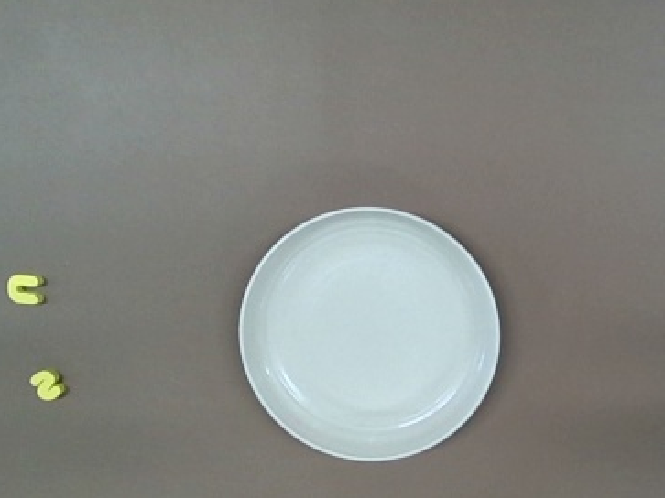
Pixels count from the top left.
The beige plate at x=370, y=334 sits 55.6 centimetres from the camera.
The photo places pixel x=88, y=213 at a depth of 58.8 centimetres.
The range from the camera to pixel x=457, y=140 is 53.5 centimetres.
The distance between the camera and pixel x=497, y=46 comes out to 52.3 centimetres.
The direct distance between the beige plate at x=370, y=334 and pixel x=396, y=77 works out to 19.6 centimetres.
